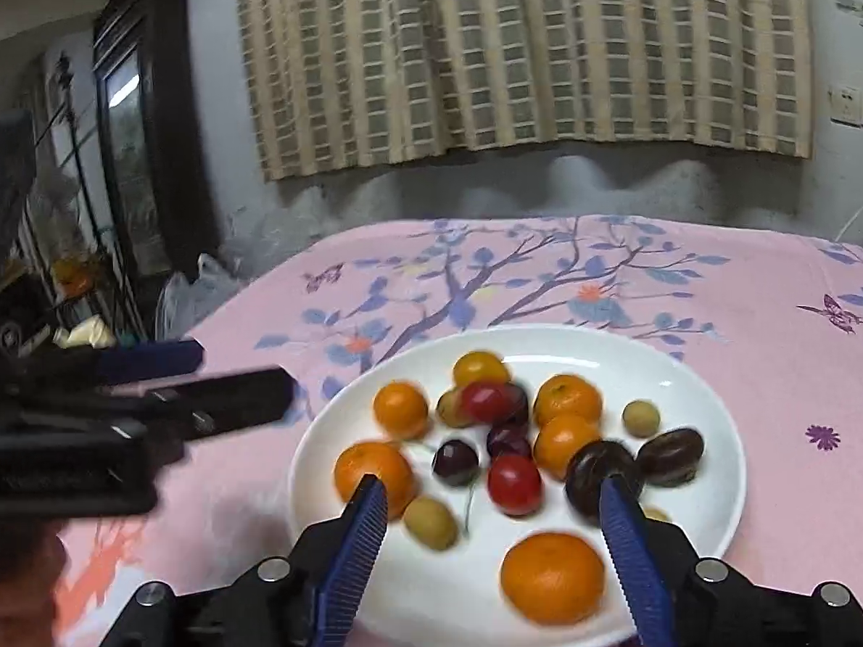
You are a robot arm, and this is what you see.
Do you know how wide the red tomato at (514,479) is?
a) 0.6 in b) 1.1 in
b
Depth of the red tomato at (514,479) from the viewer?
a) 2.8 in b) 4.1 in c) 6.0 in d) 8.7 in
d
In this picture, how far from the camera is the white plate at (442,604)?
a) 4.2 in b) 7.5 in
b
